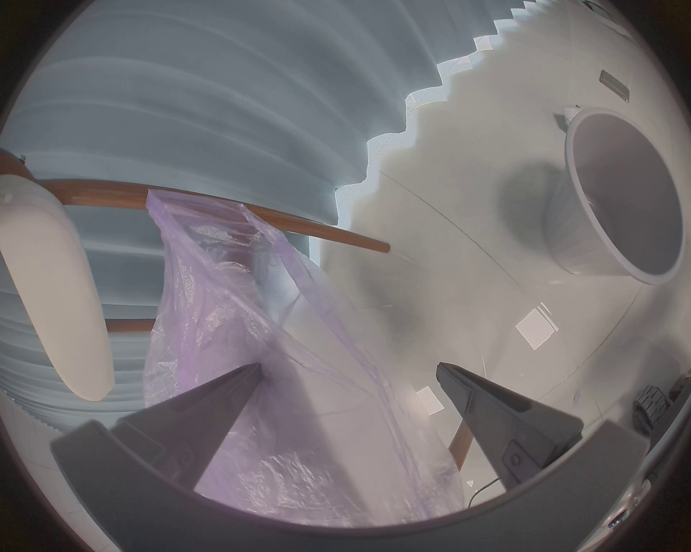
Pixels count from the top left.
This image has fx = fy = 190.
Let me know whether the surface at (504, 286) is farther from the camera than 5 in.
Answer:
Yes
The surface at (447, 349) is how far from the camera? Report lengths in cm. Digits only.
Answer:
39.1
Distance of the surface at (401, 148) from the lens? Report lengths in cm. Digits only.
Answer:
49.9
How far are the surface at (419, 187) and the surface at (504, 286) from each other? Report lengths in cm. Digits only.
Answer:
32.8
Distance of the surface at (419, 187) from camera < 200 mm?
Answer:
No
